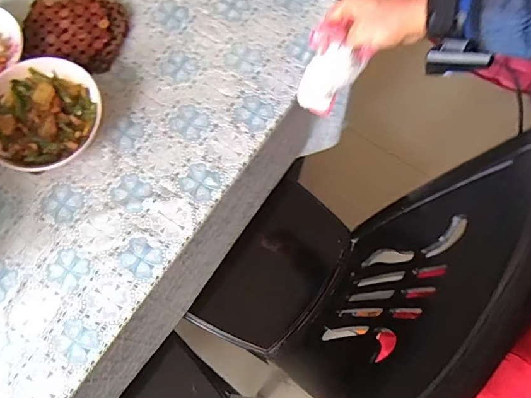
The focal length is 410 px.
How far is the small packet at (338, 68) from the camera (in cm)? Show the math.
Endpoints: (349, 29), (296, 95)
Real span ≈ 11.4 cm
Apparent span = sqrt((349 - 296)^2 + (95 - 29)^2) = 85 px
Distance from the camera = focal length * real span / apparent span = 410 * 11.4 / 85 = 55.0 cm
